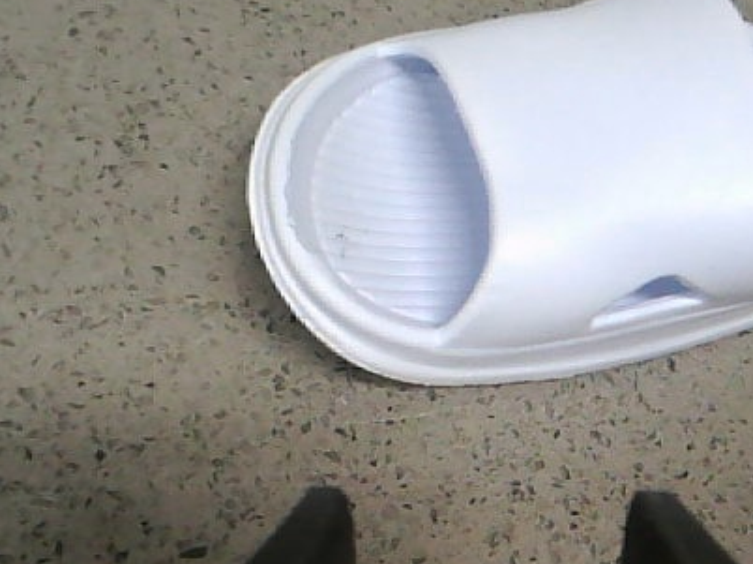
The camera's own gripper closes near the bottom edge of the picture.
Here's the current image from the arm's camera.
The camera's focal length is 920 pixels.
Input: Is my end effector aligned on the outer slipper inside 2 cm?
Output: no
Input: What is the distance between the camera and the outer slipper?
Output: about 20.8 cm
